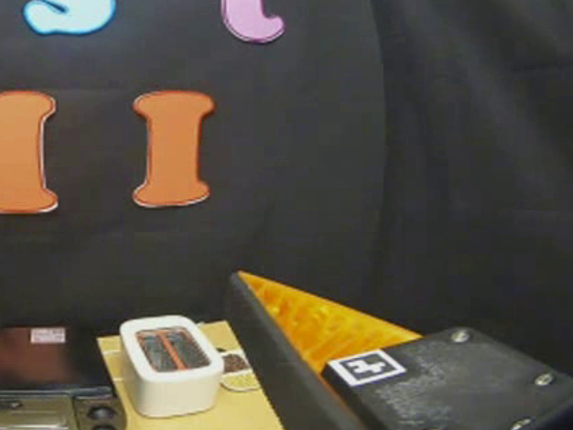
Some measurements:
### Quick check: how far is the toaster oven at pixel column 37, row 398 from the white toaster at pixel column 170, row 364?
Roughly 23.1 centimeters.

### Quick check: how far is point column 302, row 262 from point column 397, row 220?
Roughly 33.2 centimeters.

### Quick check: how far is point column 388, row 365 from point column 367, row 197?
Roughly 120.0 centimeters.

